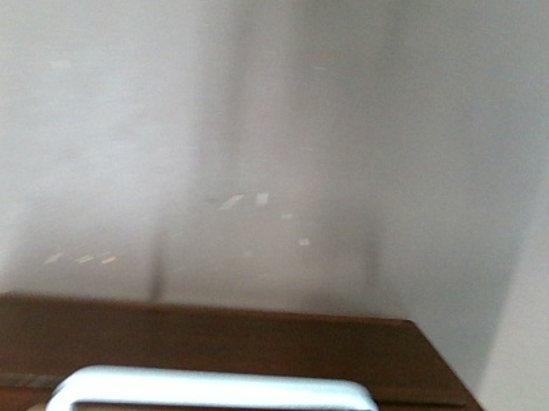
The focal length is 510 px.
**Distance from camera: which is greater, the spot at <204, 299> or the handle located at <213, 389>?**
spot at <204, 299>

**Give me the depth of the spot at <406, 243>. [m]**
0.409

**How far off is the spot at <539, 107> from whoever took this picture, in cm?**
39.4

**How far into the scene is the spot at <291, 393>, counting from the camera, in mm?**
253

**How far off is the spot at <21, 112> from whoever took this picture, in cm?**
33.9

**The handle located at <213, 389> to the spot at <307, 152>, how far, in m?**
0.192

